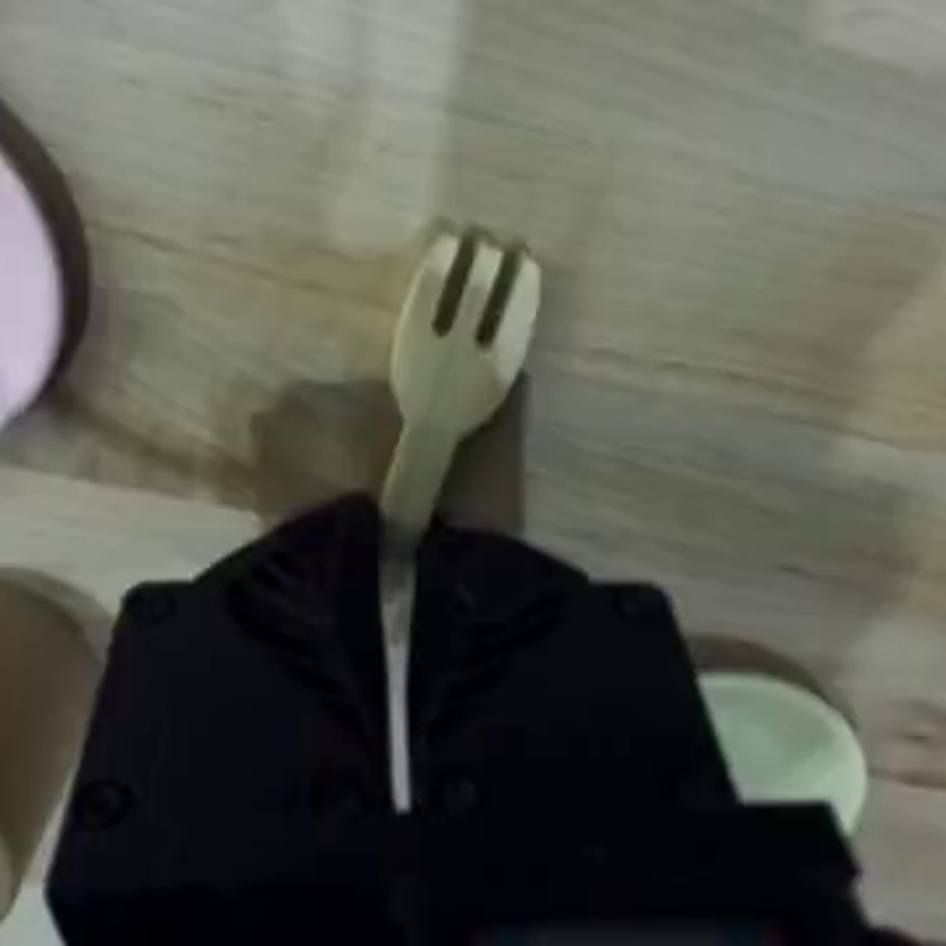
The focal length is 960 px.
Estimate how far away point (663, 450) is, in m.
0.204
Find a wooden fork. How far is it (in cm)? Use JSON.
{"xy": [474, 300], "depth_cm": 19.1}
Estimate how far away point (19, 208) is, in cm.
17.1
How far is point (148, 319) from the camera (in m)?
0.192
